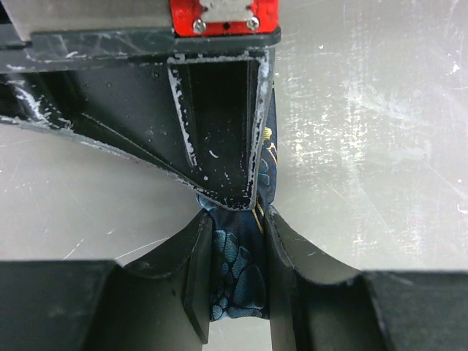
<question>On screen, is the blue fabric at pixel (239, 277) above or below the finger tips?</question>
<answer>below</answer>
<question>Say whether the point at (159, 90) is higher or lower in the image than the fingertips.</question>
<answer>higher</answer>
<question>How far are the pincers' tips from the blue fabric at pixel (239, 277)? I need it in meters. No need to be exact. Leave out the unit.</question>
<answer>0.04</answer>
